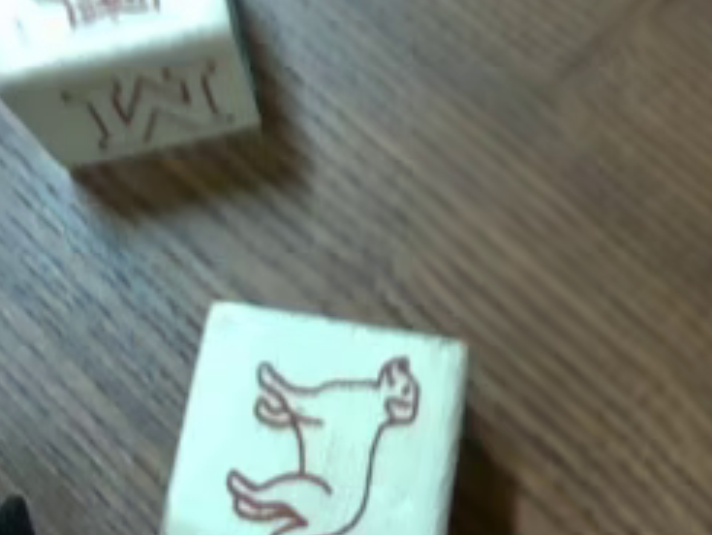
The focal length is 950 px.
pixel (562, 245) range from camera: 138 mm
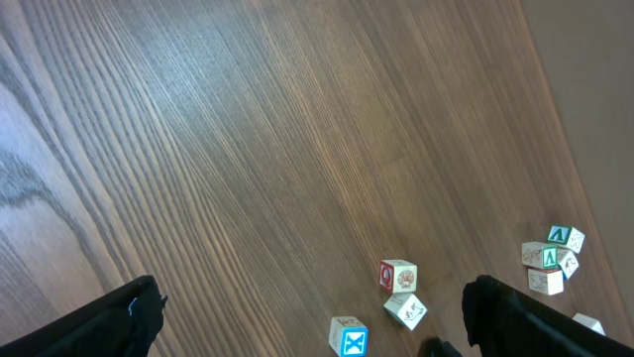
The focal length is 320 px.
pixel (357, 338) range from camera: 332 mm
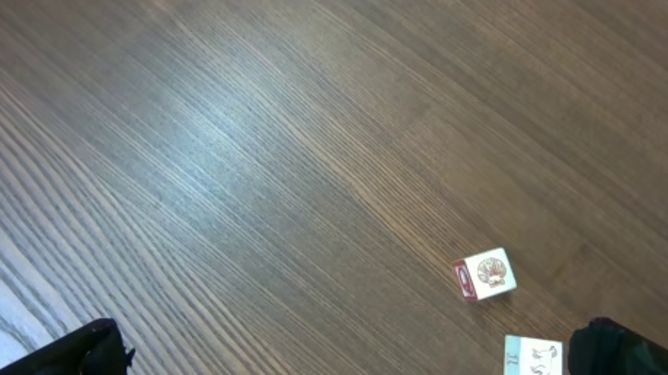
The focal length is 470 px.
pixel (121, 76) range from camera: 379 mm
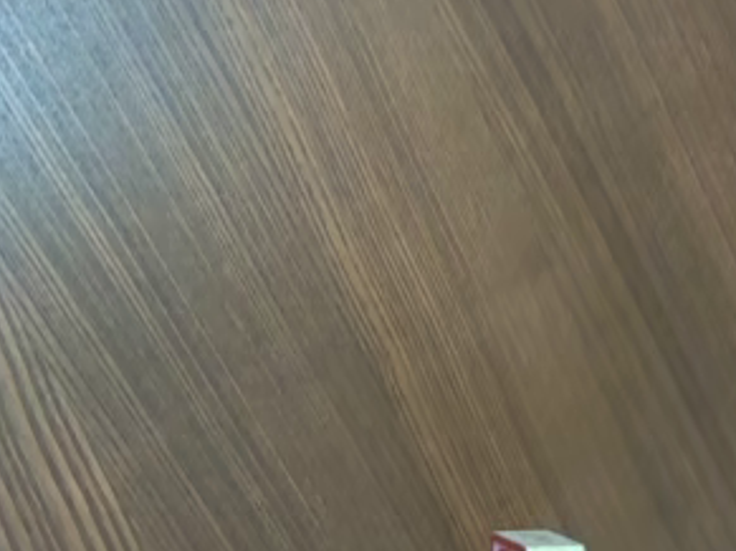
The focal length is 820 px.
pixel (504, 94) range from camera: 391 mm
